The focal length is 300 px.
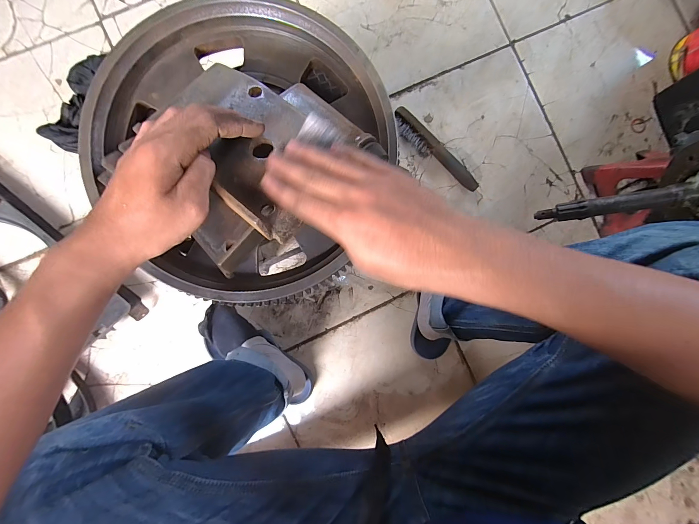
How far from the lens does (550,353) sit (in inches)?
11.81

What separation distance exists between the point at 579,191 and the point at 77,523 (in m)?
0.90

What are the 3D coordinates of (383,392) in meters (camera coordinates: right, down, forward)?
(0.073, 0.283, 0.647)

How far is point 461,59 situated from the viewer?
657mm

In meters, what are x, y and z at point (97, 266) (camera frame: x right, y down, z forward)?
(-0.160, 0.003, 0.189)

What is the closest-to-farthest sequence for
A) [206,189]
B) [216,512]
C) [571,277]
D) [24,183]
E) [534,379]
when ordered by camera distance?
[571,277] < [206,189] < [216,512] < [534,379] < [24,183]

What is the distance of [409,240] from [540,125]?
676 millimetres

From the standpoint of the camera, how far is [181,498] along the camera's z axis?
9.36 inches

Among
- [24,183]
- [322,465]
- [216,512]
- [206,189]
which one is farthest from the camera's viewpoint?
[24,183]

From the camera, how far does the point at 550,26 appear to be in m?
0.66

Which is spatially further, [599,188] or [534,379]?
[599,188]

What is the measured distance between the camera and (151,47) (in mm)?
303

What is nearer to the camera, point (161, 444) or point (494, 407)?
point (161, 444)

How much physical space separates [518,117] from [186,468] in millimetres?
820

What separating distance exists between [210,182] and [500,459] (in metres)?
0.39

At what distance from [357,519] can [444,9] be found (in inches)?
35.77

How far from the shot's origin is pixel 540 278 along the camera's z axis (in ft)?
0.57

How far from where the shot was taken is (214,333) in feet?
1.93

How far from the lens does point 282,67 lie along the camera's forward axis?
0.33m

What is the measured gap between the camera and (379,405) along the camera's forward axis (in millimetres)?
645

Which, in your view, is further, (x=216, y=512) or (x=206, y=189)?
(x=216, y=512)

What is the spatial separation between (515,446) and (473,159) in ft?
1.81

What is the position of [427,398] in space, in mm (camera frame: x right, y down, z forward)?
(170, 297, 649)
